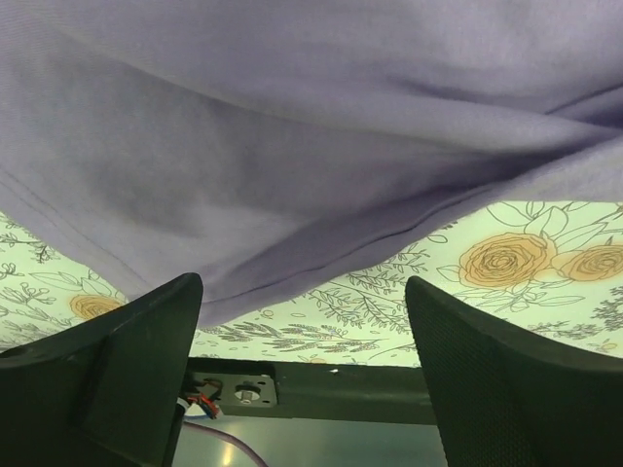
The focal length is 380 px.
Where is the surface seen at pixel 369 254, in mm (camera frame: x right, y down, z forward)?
(28, 8, 166)

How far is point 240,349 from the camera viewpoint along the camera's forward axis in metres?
0.249

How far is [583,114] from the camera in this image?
11.0 centimetres

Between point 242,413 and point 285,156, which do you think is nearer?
point 285,156

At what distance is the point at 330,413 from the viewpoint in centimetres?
33.6

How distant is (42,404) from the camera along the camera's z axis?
0.200 feet

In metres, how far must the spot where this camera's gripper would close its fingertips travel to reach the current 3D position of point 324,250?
0.025

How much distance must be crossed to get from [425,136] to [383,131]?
12 mm

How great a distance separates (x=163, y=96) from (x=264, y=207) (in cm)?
5.4

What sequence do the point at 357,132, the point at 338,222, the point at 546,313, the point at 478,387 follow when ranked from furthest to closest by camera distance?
the point at 546,313, the point at 338,222, the point at 357,132, the point at 478,387

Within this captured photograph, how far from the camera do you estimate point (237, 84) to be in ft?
0.373

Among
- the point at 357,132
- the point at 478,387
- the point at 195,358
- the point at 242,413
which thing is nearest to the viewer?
the point at 478,387

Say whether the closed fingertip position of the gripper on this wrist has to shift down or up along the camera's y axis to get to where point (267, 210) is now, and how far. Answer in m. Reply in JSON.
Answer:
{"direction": "up", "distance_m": 0.029}

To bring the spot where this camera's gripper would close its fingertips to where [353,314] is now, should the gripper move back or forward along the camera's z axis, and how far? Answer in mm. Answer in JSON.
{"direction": "forward", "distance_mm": 59}

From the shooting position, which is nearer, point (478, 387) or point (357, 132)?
point (478, 387)

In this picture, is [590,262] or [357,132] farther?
[590,262]

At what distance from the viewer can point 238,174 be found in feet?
0.459

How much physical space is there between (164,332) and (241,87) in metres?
0.077

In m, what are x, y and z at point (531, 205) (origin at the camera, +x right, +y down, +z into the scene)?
(0.086, -0.012, 0.143)

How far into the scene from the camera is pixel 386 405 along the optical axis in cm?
31.1

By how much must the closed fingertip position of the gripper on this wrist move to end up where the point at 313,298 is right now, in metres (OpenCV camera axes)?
(0.007, 0.014, 0.049)

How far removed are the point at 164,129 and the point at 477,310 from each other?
0.369 ft

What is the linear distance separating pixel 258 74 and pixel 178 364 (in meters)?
0.095

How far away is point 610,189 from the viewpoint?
4.58 inches

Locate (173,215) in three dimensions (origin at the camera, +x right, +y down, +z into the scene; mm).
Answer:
(-54, -9, 158)

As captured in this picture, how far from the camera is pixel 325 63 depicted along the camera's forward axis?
0.107 metres

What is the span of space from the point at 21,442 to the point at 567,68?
148mm
